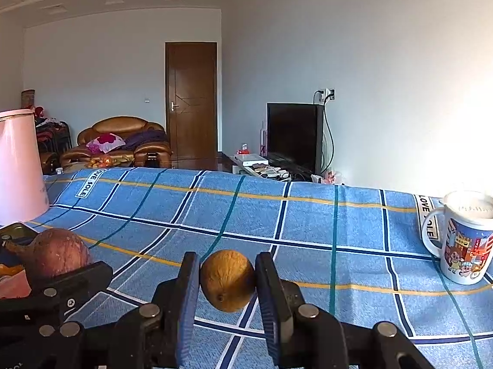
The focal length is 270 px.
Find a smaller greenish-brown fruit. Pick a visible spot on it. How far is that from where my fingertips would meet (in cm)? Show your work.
Where the fingertips would meet: at (227, 264), depth ≈ 12.9 cm
Smaller greenish-brown fruit: at (227, 274), depth ≈ 11.0 cm
Ahead = object depth - fingertip depth = 11.0 - 12.9 = -1.9 cm
Right of the fingertips ≈ 0.0 cm
Down from the fingertips ≈ -0.1 cm
Total distance = sqrt(ahead^2 + right^2 + down^2) = sqrt((-1.9)^2 + 0.0^2 + (-0.1)^2) = 1.9 cm
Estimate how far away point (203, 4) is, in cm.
366.7
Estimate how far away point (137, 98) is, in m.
4.012
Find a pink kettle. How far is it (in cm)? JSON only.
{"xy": [17, 189], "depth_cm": 39.0}
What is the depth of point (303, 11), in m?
1.658
